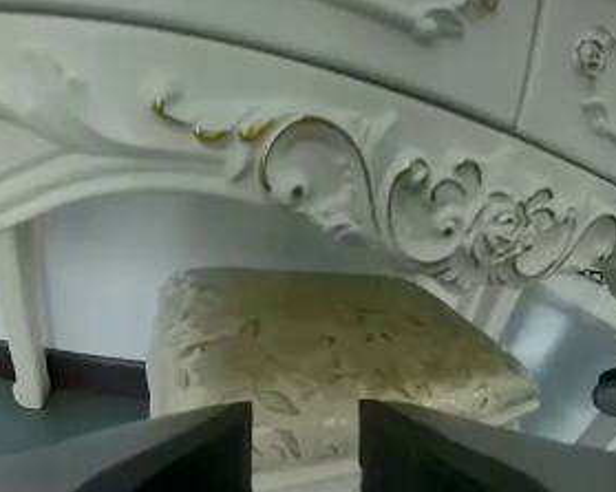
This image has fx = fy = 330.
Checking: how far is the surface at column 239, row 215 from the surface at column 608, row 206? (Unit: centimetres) approx. 47.9 centimetres
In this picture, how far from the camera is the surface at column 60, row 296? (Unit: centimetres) approx. 51.9 centimetres
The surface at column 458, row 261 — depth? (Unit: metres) approx. 0.158 metres
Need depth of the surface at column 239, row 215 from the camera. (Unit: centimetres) approx. 54.0 centimetres
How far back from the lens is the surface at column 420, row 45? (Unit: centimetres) approx. 12.1 centimetres
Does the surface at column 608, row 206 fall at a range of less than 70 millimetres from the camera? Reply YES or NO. NO
